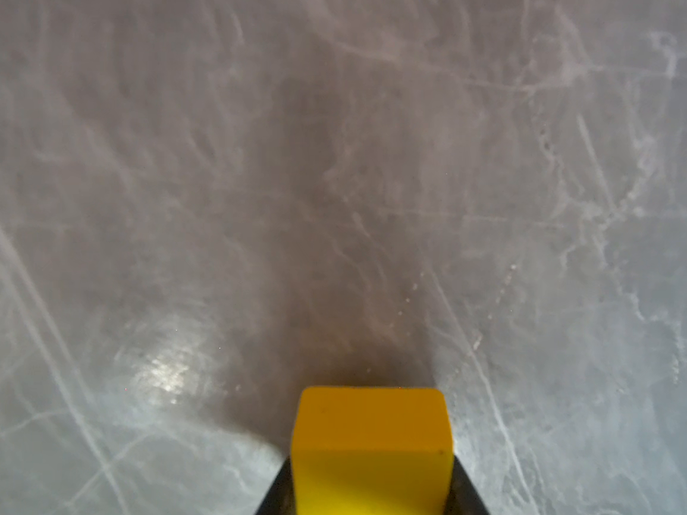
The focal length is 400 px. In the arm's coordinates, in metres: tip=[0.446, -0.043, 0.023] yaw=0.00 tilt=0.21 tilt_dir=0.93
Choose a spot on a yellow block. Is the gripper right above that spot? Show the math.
Yellow block: pixel (370, 493)
Spot straight below the gripper: (372, 476)
Error right in the image ≈ -0.002 m
Error up in the image ≈ 0.008 m (measured in the arm's xy plane; from this camera angle, the point appears below the landing spot)
Image right, in the arm's axes = (cos(yaw), sin(yaw)) = (cos(0.00), sin(0.00)) = (1.000, 0.000)
Image up, in the arm's axes = (-sin(yaw), cos(yaw)) = (0.000, 1.000)
Move = error right × image right + error up × image up = -0.002 × (1.000, 0.000) + 0.008 × (0.000, 1.000) = (-0.002, 0.008) m
Target = tip + move = (0.446, -0.043) + (-0.002, 0.008) = (0.444, -0.035) m
Distance to move = √((-0.002)² + 0.008²) = 0.008 m
Lined up (within 0.02 m)? 0.008 < 0.02, so yes
